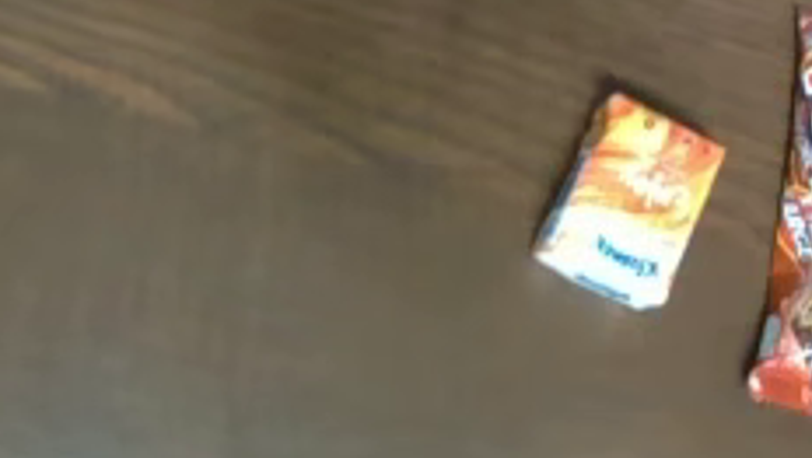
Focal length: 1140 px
[request] Width of the orange packet at column 631, row 197 greater than 90 mm? True or false?
[reply] false
[request] How long is the orange packet at column 631, row 197 from one end to the other in millimetres? Tell me briefly.
[reply] close to 77 mm
[request] Depth estimate for the orange packet at column 631, row 197, please. Answer in millimetres. Tell me briefly.
[reply] Close to 459 mm.
